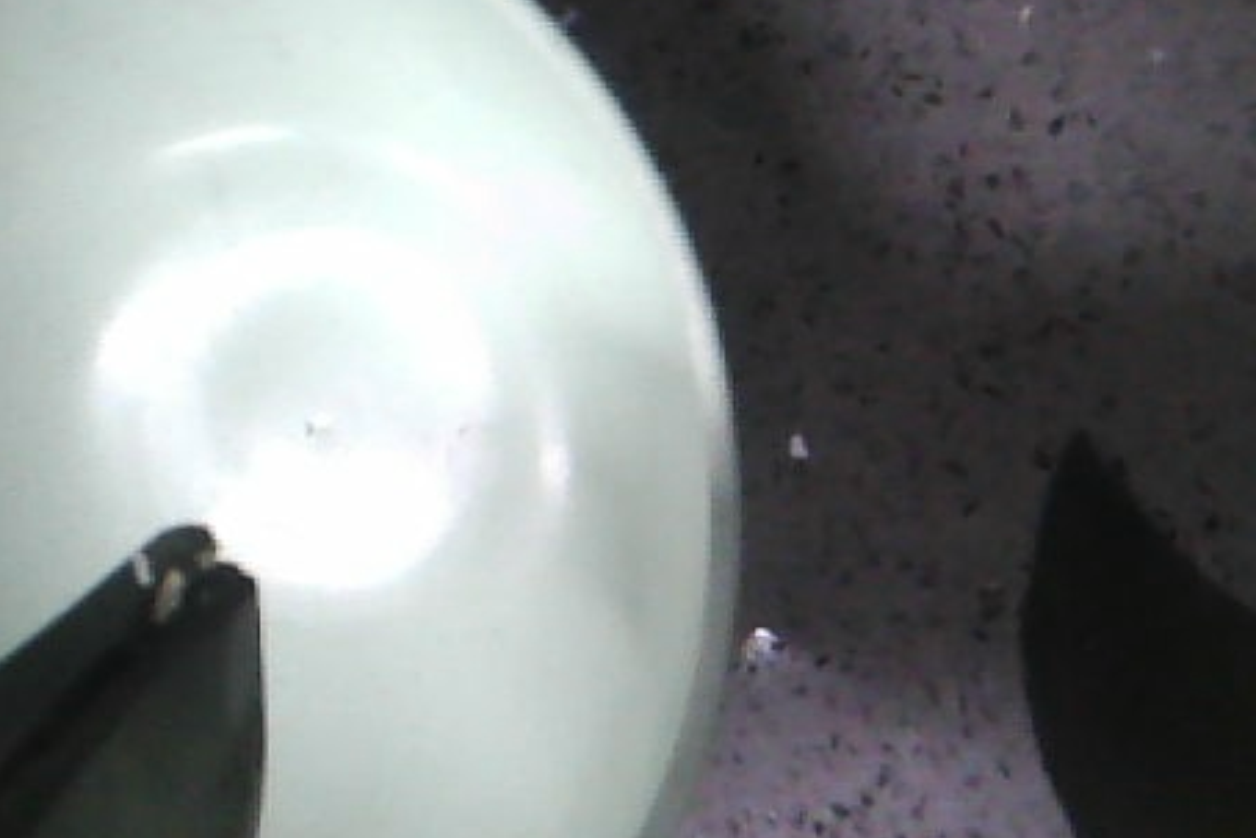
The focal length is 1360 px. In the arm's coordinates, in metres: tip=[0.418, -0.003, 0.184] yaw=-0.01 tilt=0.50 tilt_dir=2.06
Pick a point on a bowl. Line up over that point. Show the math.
Bowl: at (175, 192)
Where the gripper would land: (679, 584)
Error right in the picture ~ -0.079 m
Error up in the picture ~ 0.046 m
Picture right, in the arm's axes = (cos(yaw), sin(yaw)) = (cos(-0.01), sin(-0.01)) = (1.000, -0.010)
Picture up, in the arm's axes = (-sin(yaw), cos(yaw)) = (0.010, 1.000)
Move = error right * picture right + error up * picture up = -0.079 * (1.000, -0.010) + 0.046 * (0.010, 1.000) = (-0.079, 0.047) m
Target = tip + move = (0.418, -0.003) + (-0.079, 0.047) = (0.339, 0.044) m
Length of the move = sqrt((-0.079)**2 + 0.047**2) = 0.092 m
Lined up to begin with (within 0.02 m)? 0.092 >= 0.02, so no
